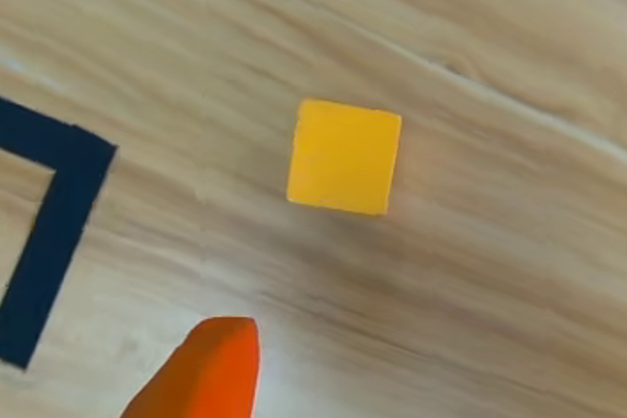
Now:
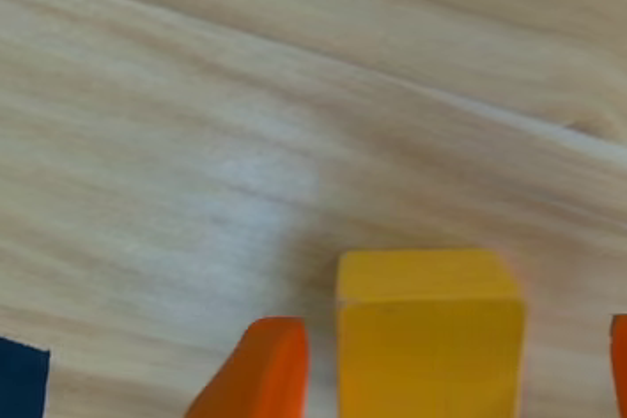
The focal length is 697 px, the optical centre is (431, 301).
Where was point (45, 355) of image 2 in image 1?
[113, 148]
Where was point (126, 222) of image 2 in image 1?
[183, 76]
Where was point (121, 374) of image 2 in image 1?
[158, 169]
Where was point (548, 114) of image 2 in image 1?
[433, 57]
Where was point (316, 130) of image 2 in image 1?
[301, 43]
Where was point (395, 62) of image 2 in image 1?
[351, 15]
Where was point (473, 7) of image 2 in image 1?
out of view
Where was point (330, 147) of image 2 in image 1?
[308, 54]
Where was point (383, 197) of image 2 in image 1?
[334, 88]
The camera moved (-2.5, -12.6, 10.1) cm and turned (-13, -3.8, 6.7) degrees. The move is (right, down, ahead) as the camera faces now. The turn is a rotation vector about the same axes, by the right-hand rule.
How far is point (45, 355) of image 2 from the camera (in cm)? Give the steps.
Same point in image 1: (113, 148)
Lens distortion: small
Without the rotation = (113, 148) rotated by (13, 3.8, -6.7) degrees = (121, 17)
Disparity in y = 17 − 355 = -338 px
Pixels from centre = 17 − 301 = -284 px
Depth = (focal length × move down − pixels from centre × move ahead) / disparity = (697 × (-12.6) − (-284) × 10.1) / (-338) = (-8782.2 − (-2868.4)) / (-338) = -5913.8 / (-338) = 17.5 cm
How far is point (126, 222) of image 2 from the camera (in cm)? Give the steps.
Same point in image 1: (183, 76)
Lens distortion: small
Without the rotation = (183, 76) rotated by (13, 3.8, -6.7) degrees = (176, -76)
Disparity in y = -76 − 222 = -298 px
Pixels from centre = -76 − 301 = -377 px
Depth = (focal length × move down − pixels from centre × move ahead) / disparity = (697 × (-12.6) − (-377) × 10.1) / (-298) = (-8782.2 − (-3807.7)) / (-298) = -4974.5 / (-298) = 16.7 cm
